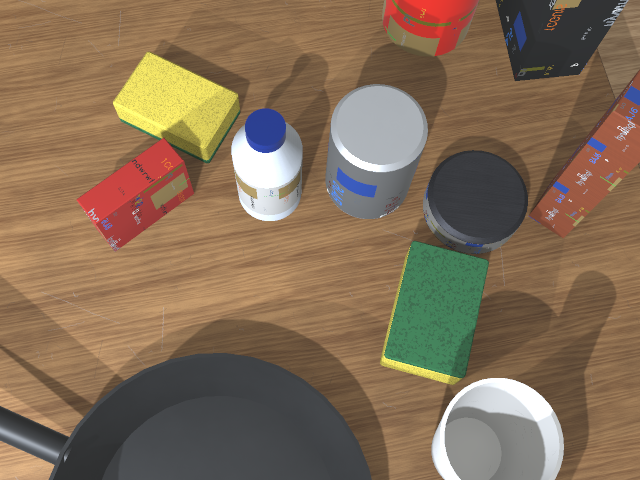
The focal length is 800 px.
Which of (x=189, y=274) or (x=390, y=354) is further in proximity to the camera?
(x=189, y=274)

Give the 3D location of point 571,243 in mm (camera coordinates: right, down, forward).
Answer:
(219, 3, 692)

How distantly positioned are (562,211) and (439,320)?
0.460 feet

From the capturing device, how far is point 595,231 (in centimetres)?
69.7

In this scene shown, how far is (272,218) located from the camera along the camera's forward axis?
26.91 inches

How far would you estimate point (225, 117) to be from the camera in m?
0.686

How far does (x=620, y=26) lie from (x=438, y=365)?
46.80 inches

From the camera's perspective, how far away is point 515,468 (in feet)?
1.938

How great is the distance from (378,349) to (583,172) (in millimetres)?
214

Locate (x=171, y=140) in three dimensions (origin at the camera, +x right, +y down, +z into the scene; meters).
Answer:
(-0.130, -0.087, 0.694)

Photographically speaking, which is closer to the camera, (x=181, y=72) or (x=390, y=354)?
(x=390, y=354)

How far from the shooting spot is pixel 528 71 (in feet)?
2.384

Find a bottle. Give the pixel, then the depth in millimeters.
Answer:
(268,165), 597 millimeters

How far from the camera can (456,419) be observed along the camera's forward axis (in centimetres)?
63.7

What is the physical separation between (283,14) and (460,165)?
0.231m

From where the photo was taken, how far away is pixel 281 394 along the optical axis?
0.619m

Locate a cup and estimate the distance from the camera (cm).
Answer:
[498,434], 62.9 cm

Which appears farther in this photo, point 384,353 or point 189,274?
point 189,274

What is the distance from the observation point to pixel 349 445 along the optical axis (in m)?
0.593
